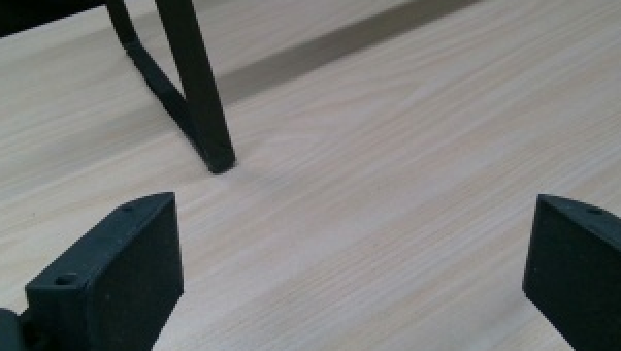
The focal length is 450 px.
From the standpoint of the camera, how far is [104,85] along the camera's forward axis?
33.4 centimetres

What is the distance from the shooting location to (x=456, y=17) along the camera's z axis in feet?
1.090

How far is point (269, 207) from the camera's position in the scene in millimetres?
209

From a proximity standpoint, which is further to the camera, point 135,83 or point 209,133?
point 135,83

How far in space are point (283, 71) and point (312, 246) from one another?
15.8cm

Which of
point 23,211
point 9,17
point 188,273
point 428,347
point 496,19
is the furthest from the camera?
point 9,17

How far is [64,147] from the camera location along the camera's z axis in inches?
10.84

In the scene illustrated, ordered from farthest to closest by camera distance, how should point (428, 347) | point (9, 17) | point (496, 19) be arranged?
1. point (9, 17)
2. point (496, 19)
3. point (428, 347)

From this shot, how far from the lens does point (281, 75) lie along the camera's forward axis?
30.5 centimetres

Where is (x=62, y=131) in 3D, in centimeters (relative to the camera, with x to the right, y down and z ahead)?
(-16.0, -2.9, 29.2)

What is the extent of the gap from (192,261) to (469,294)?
0.368ft

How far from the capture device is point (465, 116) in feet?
0.789

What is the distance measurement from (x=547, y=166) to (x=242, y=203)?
0.466 feet

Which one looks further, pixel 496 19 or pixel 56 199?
pixel 496 19

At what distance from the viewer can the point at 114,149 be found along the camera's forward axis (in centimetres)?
26.6

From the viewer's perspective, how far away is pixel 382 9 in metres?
0.364

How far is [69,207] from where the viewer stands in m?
0.231

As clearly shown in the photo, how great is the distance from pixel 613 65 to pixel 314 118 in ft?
0.572

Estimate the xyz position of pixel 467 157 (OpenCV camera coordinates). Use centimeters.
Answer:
(7.5, -0.8, 21.5)

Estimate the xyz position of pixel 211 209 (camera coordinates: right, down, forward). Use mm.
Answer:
(-47, 16, 213)

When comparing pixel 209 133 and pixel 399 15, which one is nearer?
pixel 209 133

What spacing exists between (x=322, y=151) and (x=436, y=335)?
0.115m

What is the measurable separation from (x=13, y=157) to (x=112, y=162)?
0.071 m
